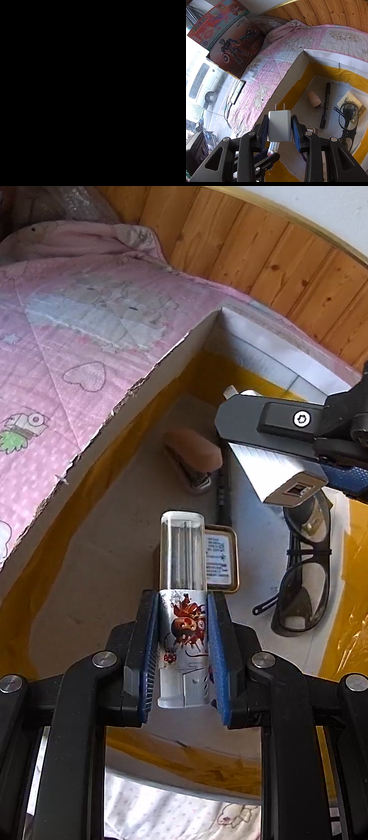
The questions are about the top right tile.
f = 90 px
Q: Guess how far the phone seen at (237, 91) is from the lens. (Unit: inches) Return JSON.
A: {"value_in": 21.7}
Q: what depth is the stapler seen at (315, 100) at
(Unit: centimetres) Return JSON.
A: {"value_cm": 20.4}
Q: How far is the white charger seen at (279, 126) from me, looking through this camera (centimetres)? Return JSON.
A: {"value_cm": 10.1}
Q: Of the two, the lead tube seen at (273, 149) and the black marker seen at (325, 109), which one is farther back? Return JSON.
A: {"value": "black marker"}
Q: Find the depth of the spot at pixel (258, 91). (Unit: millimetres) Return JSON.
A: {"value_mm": 415}
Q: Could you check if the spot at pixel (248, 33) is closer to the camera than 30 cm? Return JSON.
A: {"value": false}
